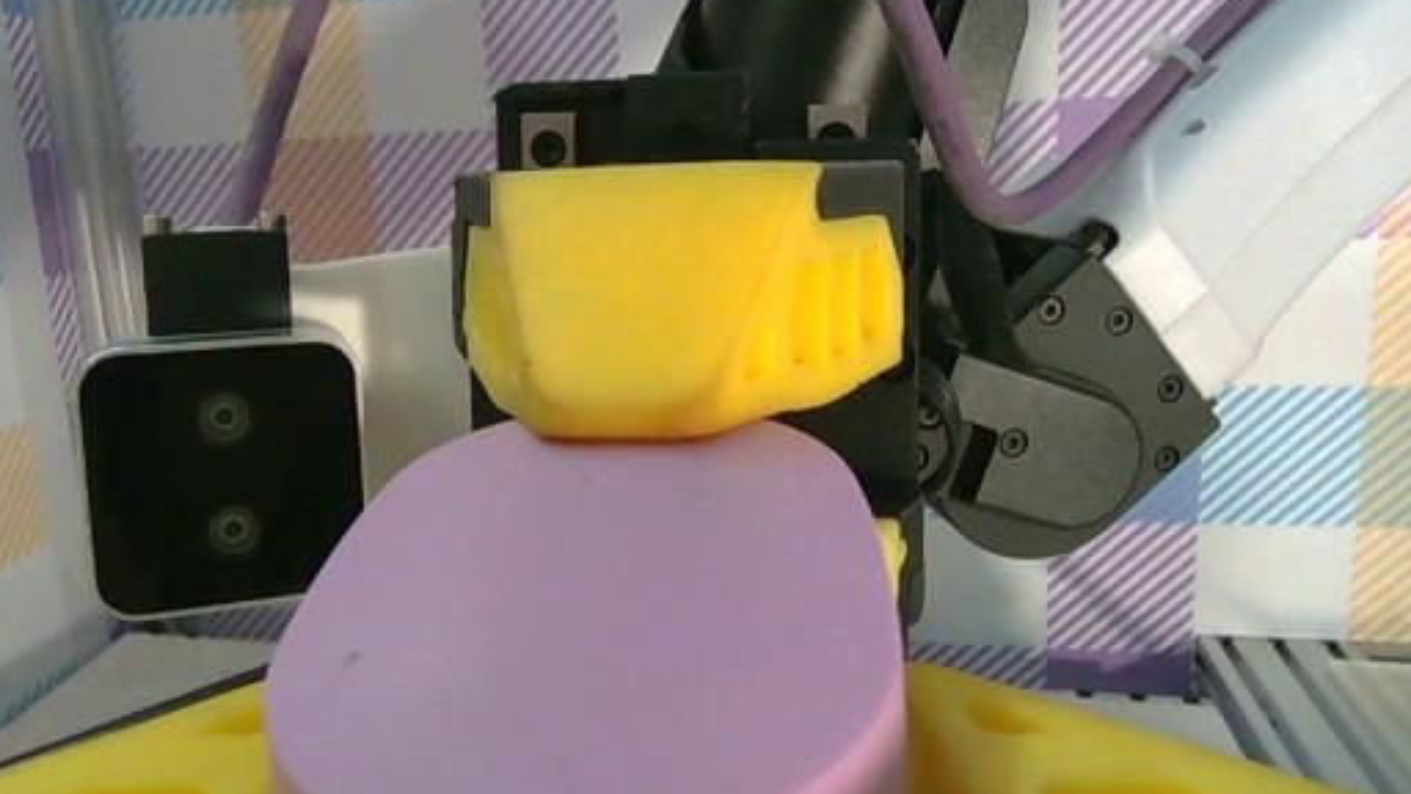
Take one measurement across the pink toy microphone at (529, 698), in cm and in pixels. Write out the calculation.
True size ≈ 3.8 cm
Opposite edges: (268, 698), (902, 698)
Size in the image = 902 − 268 = 634 px
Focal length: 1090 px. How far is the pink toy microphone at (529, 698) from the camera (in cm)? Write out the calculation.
Distance from the camera = focal length × true size ÷ size in the image = 1090 × 3.8 ÷ 634 = 6.5 cm
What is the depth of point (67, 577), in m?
0.76
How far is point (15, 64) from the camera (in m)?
0.72
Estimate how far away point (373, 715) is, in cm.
6.3
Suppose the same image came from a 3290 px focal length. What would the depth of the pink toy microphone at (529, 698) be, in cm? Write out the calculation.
Distance from the camera = focal length × true size ÷ size in the image = 3290 × 3.8 ÷ 634 = 19.7 cm
